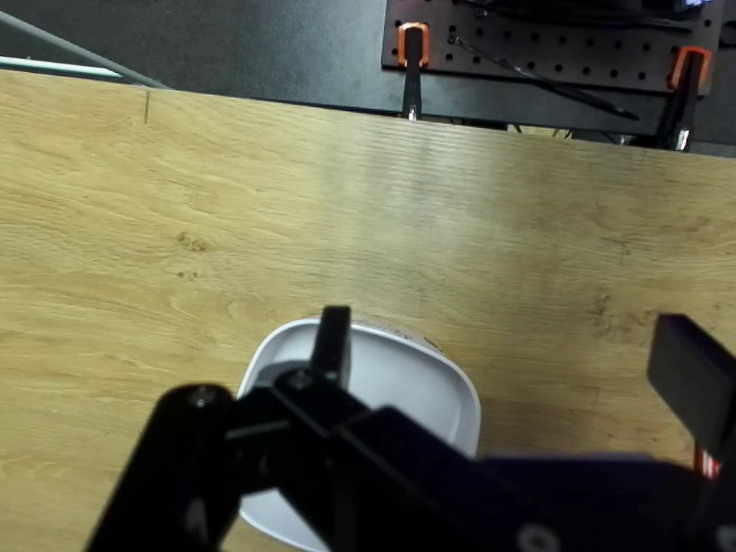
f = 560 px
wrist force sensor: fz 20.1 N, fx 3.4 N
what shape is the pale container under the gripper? a square with rounded corners
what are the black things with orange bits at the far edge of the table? they look like clamps holding onto the table edge.
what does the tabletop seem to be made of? it looks like wood or a wood-effect laminate.
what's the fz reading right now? fz is reading 20.1 N.
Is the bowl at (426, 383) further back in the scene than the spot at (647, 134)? no
